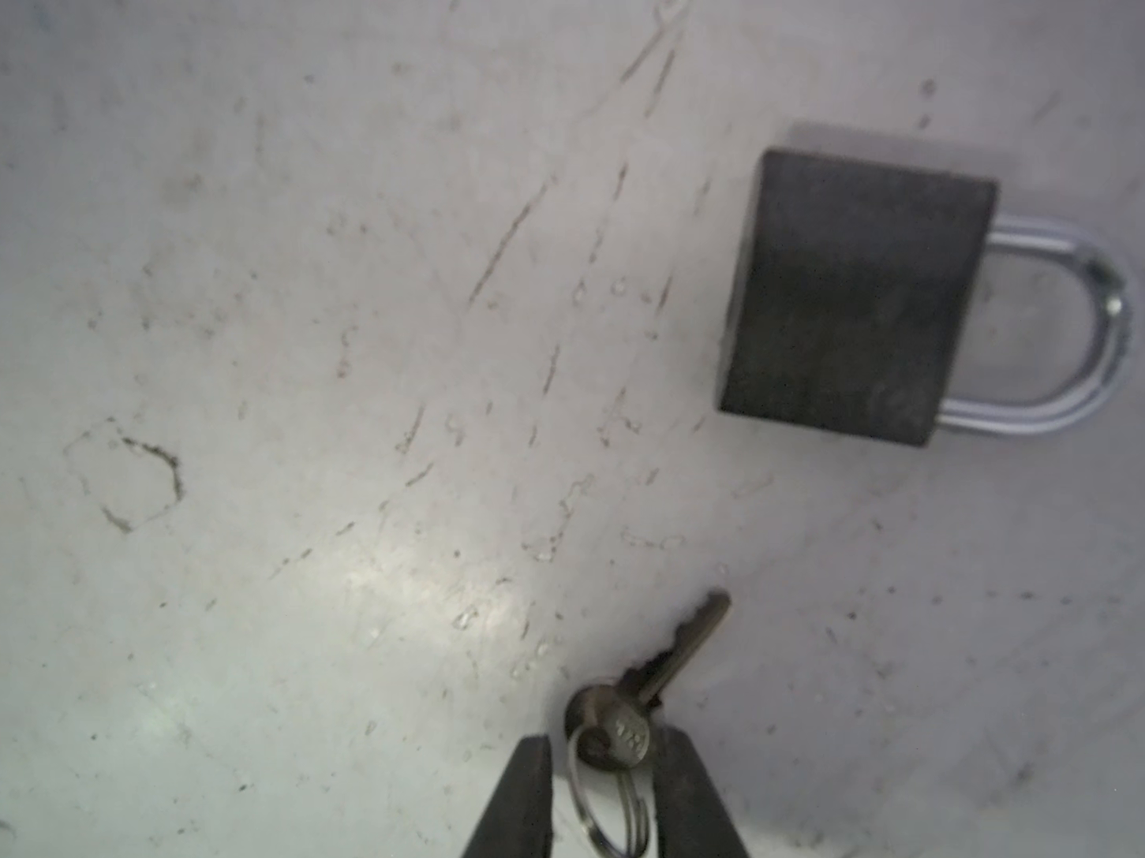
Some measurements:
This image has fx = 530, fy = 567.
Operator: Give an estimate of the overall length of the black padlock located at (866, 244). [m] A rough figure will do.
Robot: 0.05 meters
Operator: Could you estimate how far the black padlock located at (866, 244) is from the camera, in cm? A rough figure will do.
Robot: 7 centimeters
